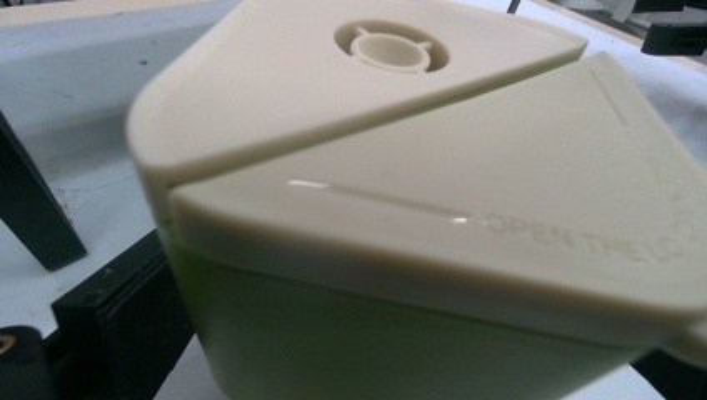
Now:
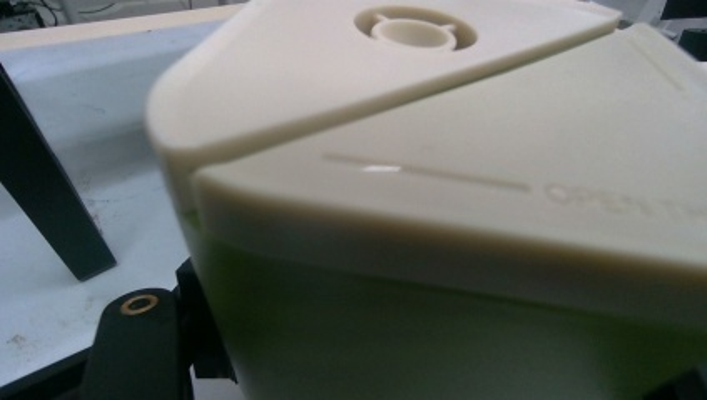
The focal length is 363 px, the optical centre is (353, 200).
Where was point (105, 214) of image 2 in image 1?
[75, 203]
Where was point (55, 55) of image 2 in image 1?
[19, 37]
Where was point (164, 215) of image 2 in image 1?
[136, 205]
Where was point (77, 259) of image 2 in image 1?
[45, 249]
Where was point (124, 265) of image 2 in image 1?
[95, 255]
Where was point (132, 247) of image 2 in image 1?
[104, 237]
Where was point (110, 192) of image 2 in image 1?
[81, 181]
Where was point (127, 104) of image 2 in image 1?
[98, 90]
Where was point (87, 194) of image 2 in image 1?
[55, 183]
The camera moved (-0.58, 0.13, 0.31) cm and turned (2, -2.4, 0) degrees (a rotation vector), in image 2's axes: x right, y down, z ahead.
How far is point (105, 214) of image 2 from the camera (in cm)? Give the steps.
Match in image 1: (75, 203)
Lens distortion: small
Without the rotation = (75, 203) rotated by (-2, 2.4, 0) degrees = (98, 215)
Shift in x = 98 - 105 = -7 px, too small to triangulate
Depth by eye ≈ 17.8 cm
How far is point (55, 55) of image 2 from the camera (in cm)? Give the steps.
Match in image 1: (19, 37)
Lens distortion: small
Without the rotation = (19, 37) rotated by (-2, 2.4, 0) degrees = (51, 58)
Shift in x = 51 - 55 = -4 px, too small to triangulate
Depth by eye ≈ 27.7 cm
